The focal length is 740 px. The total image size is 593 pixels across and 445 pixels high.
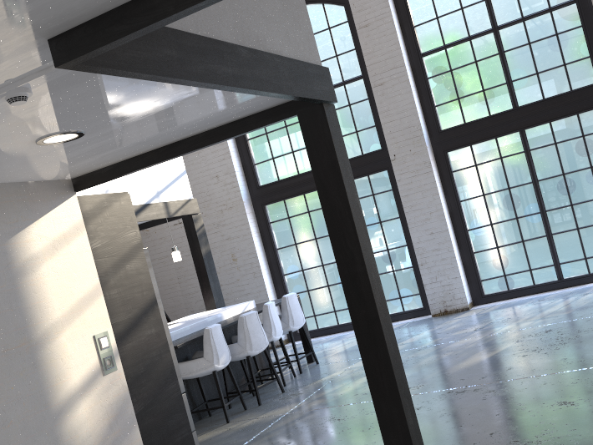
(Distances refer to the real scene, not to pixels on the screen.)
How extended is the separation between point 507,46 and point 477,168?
1670 mm

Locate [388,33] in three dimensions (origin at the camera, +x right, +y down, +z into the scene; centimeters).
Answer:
(128, -261, 1029)

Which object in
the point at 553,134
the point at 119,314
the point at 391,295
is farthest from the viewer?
the point at 391,295

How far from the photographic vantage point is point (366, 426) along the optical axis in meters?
5.72

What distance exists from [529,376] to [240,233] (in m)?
6.42

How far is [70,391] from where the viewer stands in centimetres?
431

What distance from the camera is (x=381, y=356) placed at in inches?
150

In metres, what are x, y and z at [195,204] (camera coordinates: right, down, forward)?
(-1.30, -0.23, 9.52)

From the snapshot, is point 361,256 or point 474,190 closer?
point 361,256

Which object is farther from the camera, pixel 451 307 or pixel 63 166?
pixel 451 307

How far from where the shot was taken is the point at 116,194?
5234 millimetres

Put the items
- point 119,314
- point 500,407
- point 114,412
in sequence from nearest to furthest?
point 114,412, point 119,314, point 500,407

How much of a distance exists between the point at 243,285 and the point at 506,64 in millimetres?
5106

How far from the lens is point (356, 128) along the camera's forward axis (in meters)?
10.9

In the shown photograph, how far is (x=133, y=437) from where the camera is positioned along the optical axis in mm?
4668

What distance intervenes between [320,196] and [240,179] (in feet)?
25.6

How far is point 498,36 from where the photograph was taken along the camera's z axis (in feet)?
32.6

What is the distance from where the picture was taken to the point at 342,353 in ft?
30.7

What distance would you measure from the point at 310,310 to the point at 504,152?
3.81 m

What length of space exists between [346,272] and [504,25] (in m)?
7.15

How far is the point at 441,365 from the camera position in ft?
23.5

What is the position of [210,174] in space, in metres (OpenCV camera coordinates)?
(-1.36, -0.76, 11.73)

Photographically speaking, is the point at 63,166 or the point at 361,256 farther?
the point at 63,166
